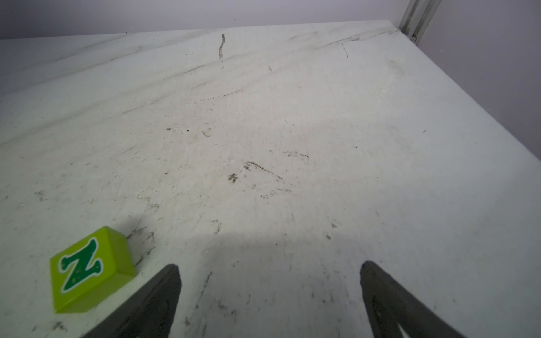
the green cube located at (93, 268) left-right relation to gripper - Left
